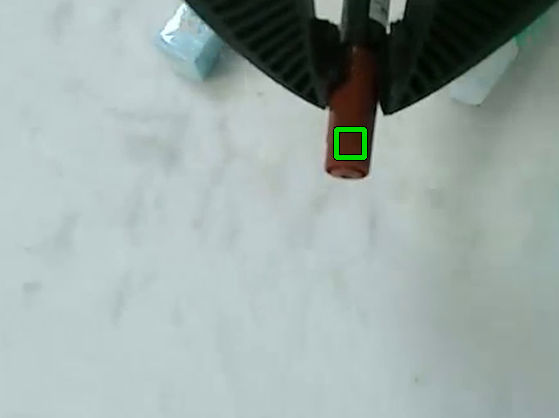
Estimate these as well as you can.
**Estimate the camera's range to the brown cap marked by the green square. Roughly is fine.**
5 inches

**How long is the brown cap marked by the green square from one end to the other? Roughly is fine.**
1 inch

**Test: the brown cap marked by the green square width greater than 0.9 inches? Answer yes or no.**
No

